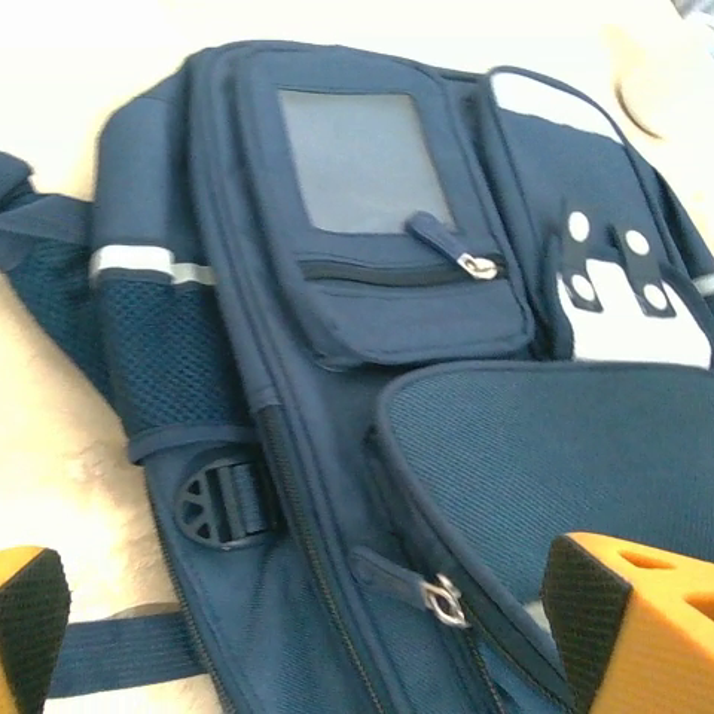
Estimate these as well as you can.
Question: If a horizontal line swept down the image from its top edge, which would it touch first, the black buckle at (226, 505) or the zip at (430, 275)?
[A] the zip
[B] the black buckle
Answer: [A] the zip

Question: Would light from a torch held at the pocket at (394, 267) have to travel right or left across the picture to reach the black buckle?
[A] left
[B] right
Answer: [A] left

Question: To bring the pocket and the gripper together by moving only the pocket, which way should it go in the camera view: right or left?
[A] right
[B] left
Answer: [B] left

Question: If x increases rightward in the image, is the image x of the zip at (430, 275) minus the image x of the black buckle negative or positive?
[A] positive
[B] negative
Answer: [A] positive

Question: If you read the image row by row starting at the top edge, which of the zip at (430, 275) or the black buckle comes up first?
[A] the zip
[B] the black buckle
Answer: [A] the zip

